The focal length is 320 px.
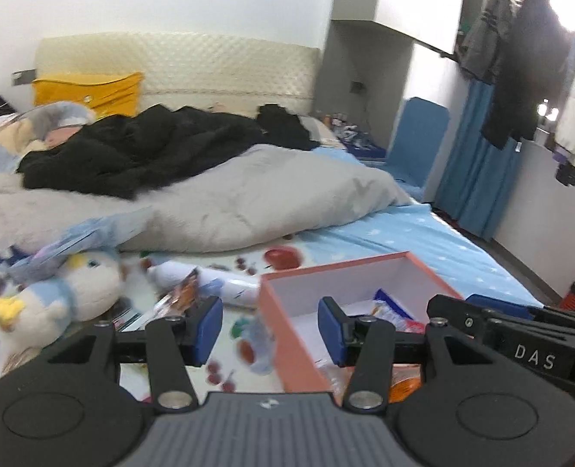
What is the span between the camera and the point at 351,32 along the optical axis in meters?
1.91

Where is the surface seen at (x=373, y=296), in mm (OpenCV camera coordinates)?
(187, 136, 675)

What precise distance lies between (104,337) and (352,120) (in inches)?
94.64

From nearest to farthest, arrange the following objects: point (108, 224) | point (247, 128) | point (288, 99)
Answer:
point (108, 224), point (247, 128), point (288, 99)

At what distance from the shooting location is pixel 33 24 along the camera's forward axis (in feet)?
3.78

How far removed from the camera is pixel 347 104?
2.24 metres

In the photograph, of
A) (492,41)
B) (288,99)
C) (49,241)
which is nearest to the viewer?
(49,241)

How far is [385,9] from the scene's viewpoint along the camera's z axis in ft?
4.82

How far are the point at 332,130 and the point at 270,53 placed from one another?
696 millimetres

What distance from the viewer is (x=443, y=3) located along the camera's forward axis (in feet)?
5.05

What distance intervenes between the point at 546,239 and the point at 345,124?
175.7 cm

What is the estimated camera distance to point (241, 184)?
85.0 cm

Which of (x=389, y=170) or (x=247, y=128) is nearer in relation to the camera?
(x=247, y=128)

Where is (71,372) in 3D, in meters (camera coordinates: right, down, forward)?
(-0.051, 0.033, 0.059)

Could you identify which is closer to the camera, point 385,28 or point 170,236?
point 170,236

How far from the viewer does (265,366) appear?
491mm

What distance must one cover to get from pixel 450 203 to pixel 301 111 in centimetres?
145.0

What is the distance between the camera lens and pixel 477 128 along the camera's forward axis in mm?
2115

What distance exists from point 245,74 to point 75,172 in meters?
1.44

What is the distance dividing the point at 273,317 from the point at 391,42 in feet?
6.82

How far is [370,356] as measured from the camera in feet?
0.26

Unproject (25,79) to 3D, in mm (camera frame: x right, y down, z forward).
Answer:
(-1585, -940, 1309)
